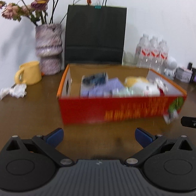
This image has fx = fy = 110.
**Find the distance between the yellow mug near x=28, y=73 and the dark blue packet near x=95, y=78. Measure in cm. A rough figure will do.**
They're about 29cm apart.

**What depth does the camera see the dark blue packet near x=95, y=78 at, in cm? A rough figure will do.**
Depth: 26cm.

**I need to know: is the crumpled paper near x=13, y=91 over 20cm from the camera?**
Yes

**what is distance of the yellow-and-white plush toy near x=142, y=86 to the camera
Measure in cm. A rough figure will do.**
It's about 27cm away.

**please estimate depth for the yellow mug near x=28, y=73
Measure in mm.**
The camera is 371mm from the yellow mug near x=28, y=73.

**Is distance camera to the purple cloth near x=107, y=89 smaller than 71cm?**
Yes

